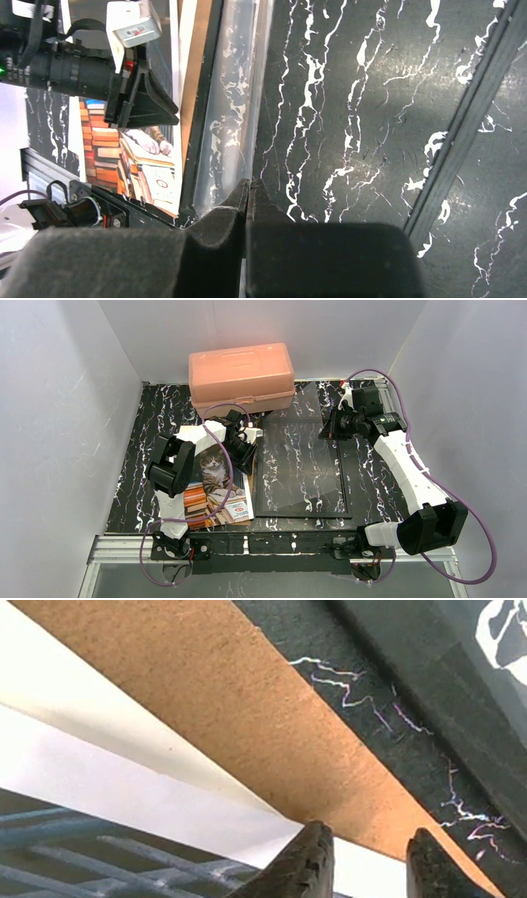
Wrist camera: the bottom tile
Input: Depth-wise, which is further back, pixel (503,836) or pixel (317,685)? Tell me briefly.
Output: Pixel (503,836), it's more distant.
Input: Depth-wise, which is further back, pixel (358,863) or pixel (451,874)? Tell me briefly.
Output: Pixel (358,863), it's more distant.
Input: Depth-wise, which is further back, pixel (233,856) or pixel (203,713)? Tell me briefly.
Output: Pixel (233,856), it's more distant.
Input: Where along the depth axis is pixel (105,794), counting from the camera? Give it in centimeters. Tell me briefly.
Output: Roughly 13.5cm.
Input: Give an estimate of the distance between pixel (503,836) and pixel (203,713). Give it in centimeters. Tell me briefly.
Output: Somewhere around 11.9cm.
